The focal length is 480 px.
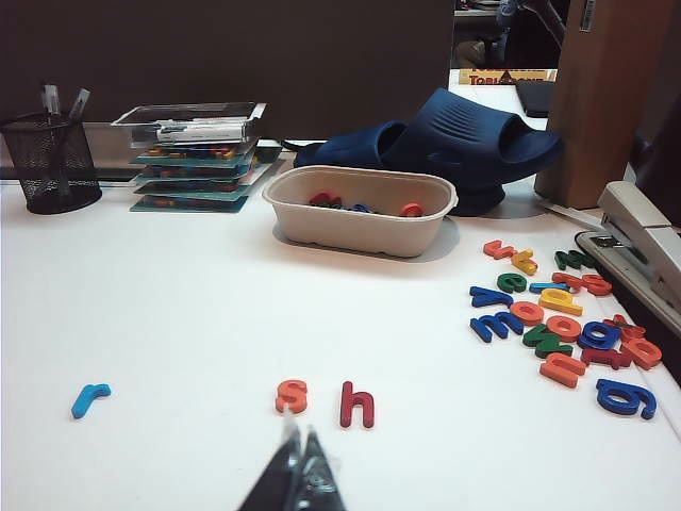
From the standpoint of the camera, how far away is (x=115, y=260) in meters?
0.466

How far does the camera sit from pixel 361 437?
11.03 inches

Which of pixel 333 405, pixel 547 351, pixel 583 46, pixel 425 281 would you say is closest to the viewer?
pixel 333 405

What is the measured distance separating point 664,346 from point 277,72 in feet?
1.845

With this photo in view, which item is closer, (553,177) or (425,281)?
(425,281)

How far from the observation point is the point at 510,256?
0.457m

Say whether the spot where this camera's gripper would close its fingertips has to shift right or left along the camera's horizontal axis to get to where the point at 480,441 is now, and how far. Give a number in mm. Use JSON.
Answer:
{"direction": "right", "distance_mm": 85}

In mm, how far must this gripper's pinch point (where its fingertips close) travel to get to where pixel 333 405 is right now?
214

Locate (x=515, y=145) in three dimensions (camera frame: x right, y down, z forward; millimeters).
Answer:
(182, -117, 524)

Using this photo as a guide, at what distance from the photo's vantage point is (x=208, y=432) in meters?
0.285

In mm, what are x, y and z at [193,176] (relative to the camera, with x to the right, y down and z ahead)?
(-184, -93, 582)

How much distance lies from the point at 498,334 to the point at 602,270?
0.144m

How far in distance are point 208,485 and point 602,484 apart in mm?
205

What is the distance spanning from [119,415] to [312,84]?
1.697 ft

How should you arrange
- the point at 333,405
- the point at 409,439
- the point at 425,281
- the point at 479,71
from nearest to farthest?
1. the point at 409,439
2. the point at 333,405
3. the point at 425,281
4. the point at 479,71

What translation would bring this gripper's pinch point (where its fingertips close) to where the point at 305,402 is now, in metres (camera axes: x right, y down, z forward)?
(-0.016, 0.055, 0.202)

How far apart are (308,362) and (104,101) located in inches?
23.58

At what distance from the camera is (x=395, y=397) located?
0.306 m

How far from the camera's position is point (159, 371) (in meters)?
0.332

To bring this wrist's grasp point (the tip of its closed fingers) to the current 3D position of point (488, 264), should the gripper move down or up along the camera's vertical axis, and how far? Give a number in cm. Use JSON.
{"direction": "up", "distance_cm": 2.7}

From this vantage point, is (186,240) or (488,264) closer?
(488,264)

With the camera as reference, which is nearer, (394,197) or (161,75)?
(394,197)

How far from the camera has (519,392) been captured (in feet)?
1.012

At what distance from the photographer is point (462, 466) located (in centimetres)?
26.2

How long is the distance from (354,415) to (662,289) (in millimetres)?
261

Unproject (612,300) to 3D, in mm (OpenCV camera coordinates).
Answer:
(215, 38, 394)

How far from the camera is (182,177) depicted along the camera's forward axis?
0.581 metres
